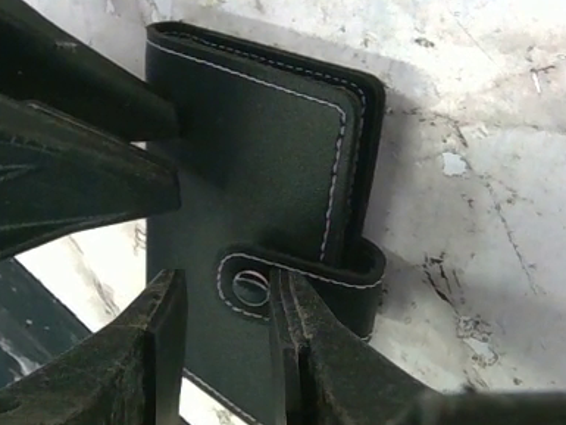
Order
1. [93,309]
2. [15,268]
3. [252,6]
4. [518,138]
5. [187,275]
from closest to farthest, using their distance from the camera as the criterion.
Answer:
[518,138] → [252,6] → [187,275] → [93,309] → [15,268]

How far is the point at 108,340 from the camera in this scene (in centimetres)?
9.8

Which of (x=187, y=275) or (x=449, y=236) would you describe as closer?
(x=449, y=236)

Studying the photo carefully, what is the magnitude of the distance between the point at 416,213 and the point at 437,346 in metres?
0.035

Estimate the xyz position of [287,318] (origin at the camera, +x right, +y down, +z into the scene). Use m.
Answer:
(0.001, 0.018, 0.111)

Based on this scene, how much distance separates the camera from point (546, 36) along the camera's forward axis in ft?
0.399

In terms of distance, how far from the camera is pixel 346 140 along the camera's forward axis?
0.460ft

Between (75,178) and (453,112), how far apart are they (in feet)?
0.282

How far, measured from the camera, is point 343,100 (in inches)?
5.47

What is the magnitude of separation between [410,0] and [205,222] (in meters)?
0.081

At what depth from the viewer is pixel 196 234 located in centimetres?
18.4

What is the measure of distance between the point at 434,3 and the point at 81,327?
0.734 ft

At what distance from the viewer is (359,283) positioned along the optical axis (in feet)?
0.487

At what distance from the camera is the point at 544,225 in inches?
5.27

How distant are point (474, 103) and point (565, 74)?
19 millimetres

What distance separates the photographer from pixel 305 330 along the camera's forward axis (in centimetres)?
10.2

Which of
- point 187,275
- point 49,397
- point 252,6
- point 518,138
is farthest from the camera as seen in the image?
point 187,275

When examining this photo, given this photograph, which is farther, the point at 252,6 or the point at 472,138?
the point at 252,6

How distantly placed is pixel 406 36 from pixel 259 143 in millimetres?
43

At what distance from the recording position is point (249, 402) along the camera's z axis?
0.615ft

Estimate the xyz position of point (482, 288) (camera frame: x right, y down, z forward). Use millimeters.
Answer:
(46, 18, 148)

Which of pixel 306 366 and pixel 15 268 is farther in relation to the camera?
pixel 15 268

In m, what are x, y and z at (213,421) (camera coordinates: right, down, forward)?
(-0.026, 0.079, 0.242)
